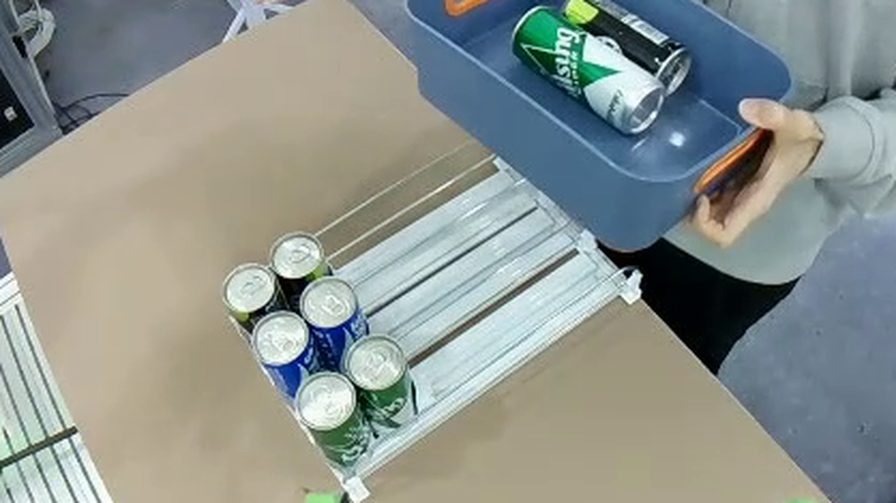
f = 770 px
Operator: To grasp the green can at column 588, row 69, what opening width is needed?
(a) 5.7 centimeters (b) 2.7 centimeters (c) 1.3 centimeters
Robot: (a)
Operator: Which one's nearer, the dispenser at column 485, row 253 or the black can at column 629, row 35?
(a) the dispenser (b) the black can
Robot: (b)
